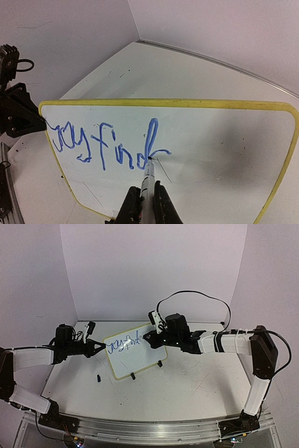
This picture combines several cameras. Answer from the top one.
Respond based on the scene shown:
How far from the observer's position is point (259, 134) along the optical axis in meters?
0.106

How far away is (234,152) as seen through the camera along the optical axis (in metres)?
0.119

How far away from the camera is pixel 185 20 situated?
1.512 ft

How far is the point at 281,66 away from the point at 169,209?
0.474 meters

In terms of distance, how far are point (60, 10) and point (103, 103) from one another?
1.617ft

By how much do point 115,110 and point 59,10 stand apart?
504mm

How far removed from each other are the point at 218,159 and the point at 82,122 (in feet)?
0.470

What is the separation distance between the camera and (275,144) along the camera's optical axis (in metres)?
0.103

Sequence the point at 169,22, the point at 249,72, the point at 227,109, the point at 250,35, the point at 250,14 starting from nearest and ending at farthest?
the point at 227,109 < the point at 250,14 < the point at 250,35 < the point at 249,72 < the point at 169,22

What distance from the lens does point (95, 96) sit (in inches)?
19.14

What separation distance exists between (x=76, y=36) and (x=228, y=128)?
577 millimetres

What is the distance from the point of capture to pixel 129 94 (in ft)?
1.482

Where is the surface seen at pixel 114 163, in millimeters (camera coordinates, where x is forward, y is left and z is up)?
(174, 35, -58)

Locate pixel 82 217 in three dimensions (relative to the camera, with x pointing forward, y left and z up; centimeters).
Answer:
(26.3, 13.0, -21.4)

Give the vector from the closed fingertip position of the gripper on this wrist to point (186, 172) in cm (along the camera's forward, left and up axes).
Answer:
(4.9, -3.6, -0.5)

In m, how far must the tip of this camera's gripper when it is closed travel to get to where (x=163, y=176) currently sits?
0.065

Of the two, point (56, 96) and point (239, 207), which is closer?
point (239, 207)

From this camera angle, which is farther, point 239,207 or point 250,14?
point 250,14

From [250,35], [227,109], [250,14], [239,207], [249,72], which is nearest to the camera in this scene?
[227,109]

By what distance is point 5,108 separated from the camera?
0.172 metres

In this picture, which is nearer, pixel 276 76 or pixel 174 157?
pixel 174 157

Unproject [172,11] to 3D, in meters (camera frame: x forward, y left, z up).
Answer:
(0.470, -0.090, 0.344)

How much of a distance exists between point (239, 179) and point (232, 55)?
42.8 centimetres

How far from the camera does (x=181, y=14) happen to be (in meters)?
0.456

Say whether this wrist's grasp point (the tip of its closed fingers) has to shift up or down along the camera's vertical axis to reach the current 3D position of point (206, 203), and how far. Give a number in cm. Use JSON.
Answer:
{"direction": "down", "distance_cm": 5.0}

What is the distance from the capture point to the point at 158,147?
0.475 ft

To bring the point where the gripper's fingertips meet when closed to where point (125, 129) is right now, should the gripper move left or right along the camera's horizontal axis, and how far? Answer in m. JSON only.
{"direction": "left", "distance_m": 0.022}
